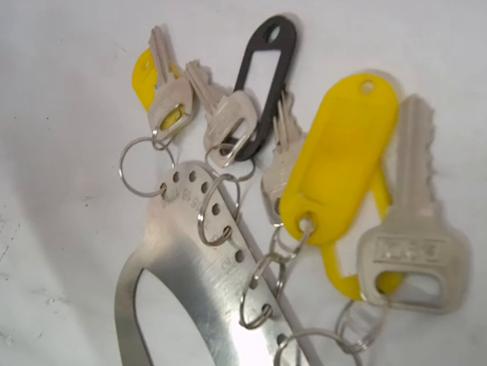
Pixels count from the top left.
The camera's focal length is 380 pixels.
Is the long key @ 409,243 neither right of the centre nor in the exact middle of the photo?

No.

Ranking the objects by how close they appear to the image's bottom edge, closest first, does the yellow tag @ 338,163 rank above the long key @ 409,243?

No.

